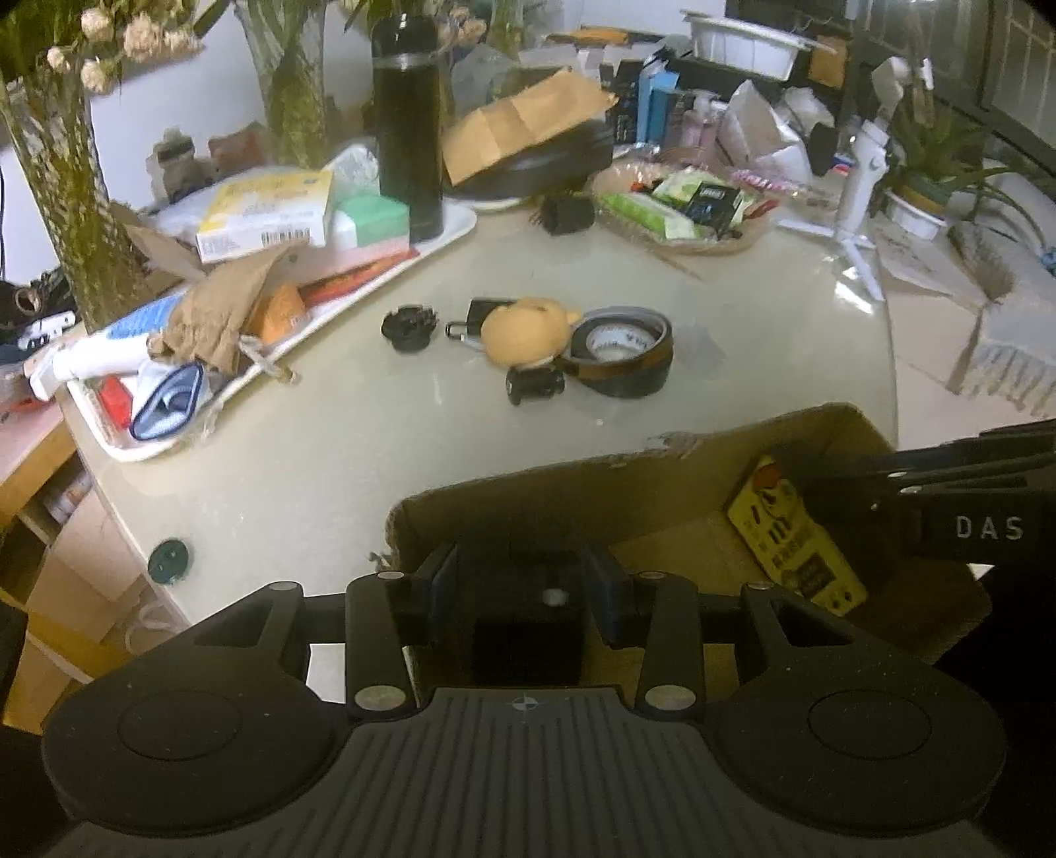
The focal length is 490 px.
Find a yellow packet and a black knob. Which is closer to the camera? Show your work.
Yellow packet: pixel (792, 535), depth: about 20.8 cm
Black knob: pixel (410, 327), depth: about 34.4 cm
Compare the depths: 20.8 < 34.4
Answer: yellow packet
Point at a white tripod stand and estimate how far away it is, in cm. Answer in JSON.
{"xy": [858, 192], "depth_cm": 44.9}
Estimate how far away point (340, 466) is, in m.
0.284
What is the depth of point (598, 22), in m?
1.071
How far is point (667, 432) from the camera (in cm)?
30.8
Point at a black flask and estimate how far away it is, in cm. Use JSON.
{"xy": [406, 126], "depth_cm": 38.0}
